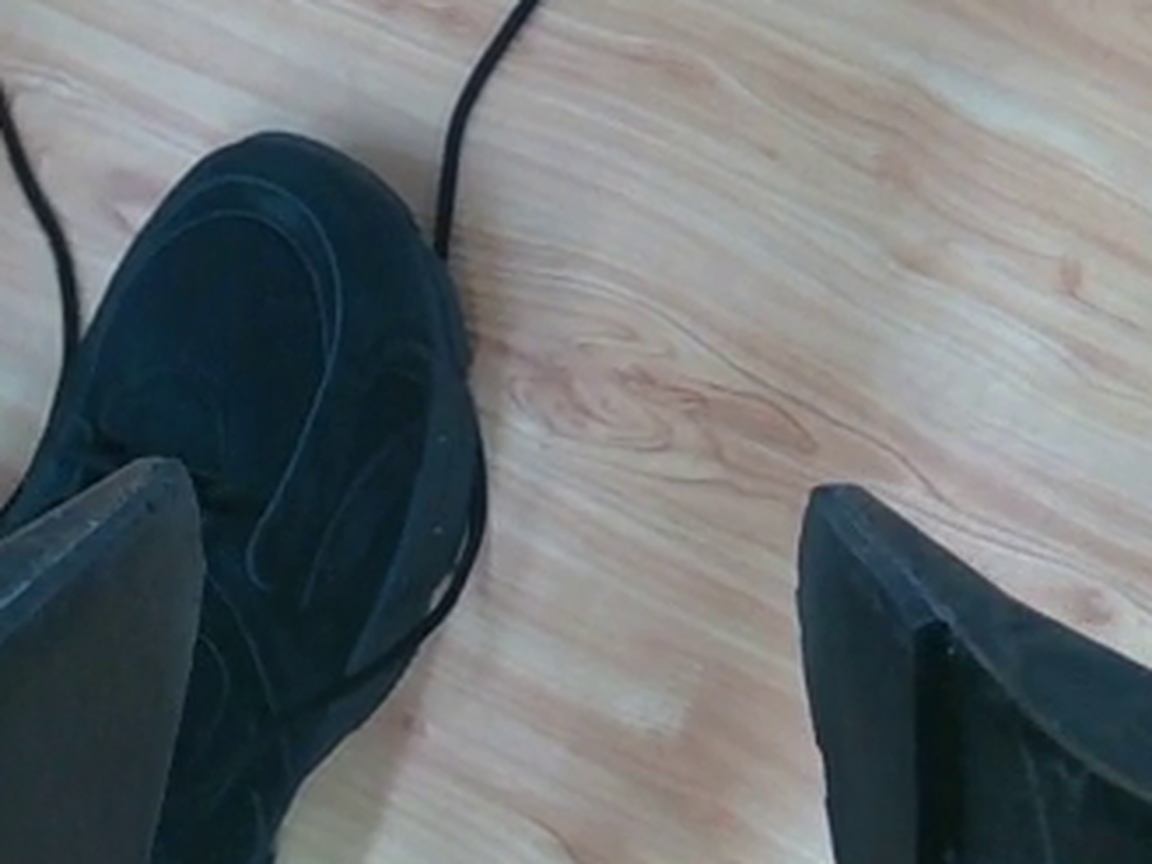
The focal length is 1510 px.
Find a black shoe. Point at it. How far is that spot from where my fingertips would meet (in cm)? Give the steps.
Where the fingertips would meet: at (492, 498), depth ≈ 14.9 cm
Black shoe: at (274, 351), depth ≈ 35.2 cm
Ahead = object depth − fingertip depth = 35.2 − 14.9 = 20.3 cm
Right of the fingertips ≈ -5.9 cm
Down from the fingertips ≈ -1.0 cm
Total distance = √(ahead² + right² + down²) = √(20.3² + (-5.9)² + (-1.0)²) = 21.2 cm
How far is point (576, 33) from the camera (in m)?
0.401
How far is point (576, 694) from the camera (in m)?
0.405
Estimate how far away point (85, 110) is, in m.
0.429
